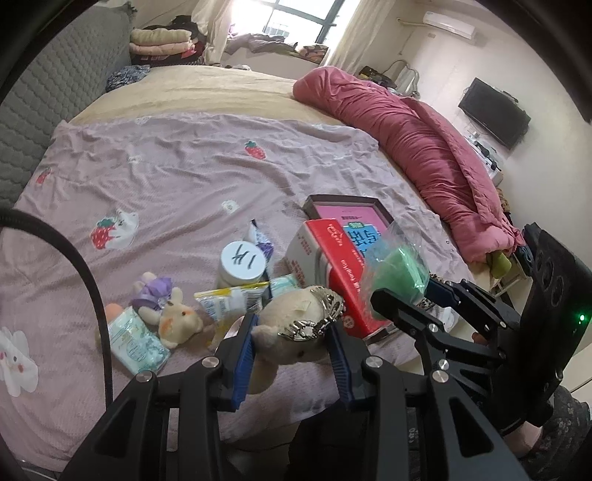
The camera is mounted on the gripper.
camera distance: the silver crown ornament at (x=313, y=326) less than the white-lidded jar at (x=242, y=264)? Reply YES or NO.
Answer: YES
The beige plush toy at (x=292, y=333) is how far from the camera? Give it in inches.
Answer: 3.9 in
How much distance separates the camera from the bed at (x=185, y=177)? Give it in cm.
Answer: 41.5 cm
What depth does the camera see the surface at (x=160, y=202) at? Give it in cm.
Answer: 35.8 cm
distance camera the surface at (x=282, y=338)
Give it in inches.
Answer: 3.9 in
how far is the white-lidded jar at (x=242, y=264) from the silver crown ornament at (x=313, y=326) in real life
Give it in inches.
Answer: 5.8 in
